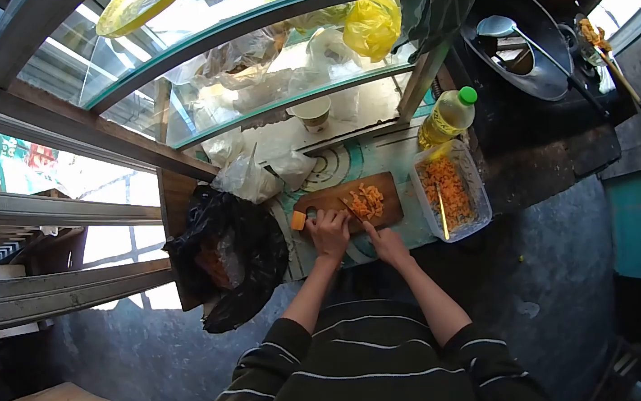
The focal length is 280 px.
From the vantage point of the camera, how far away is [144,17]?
22.5cm

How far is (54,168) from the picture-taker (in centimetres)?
135.9

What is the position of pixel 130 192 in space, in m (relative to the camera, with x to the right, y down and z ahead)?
(-1.251, -0.048, 1.519)

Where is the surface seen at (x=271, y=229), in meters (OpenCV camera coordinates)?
(-0.108, 0.066, 0.613)

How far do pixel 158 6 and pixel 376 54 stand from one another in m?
0.330

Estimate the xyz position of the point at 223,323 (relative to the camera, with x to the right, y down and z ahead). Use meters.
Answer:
(-0.183, 0.237, 0.473)

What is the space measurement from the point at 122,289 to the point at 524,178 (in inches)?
35.29

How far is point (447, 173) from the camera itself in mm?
592

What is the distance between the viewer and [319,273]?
0.491 metres

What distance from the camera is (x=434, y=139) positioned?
0.544 m

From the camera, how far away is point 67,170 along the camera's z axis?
1488 millimetres

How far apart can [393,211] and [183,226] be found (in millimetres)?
450

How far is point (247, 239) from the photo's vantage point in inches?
20.29

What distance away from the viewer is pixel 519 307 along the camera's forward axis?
4.021ft

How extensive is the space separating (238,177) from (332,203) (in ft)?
0.814

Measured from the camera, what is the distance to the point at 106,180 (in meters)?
1.623

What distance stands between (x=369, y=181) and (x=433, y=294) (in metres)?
0.290
